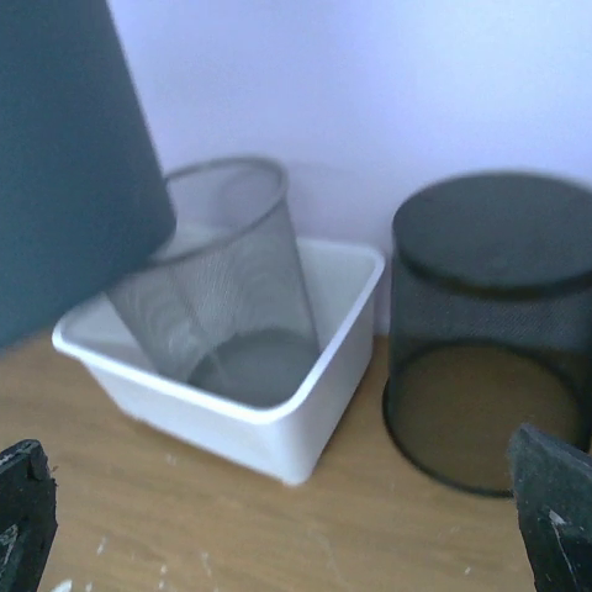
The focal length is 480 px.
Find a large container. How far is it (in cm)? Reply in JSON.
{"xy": [506, 259], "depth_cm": 37.6}
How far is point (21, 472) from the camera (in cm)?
8.5
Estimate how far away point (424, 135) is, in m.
0.543
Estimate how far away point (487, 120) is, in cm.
51.2
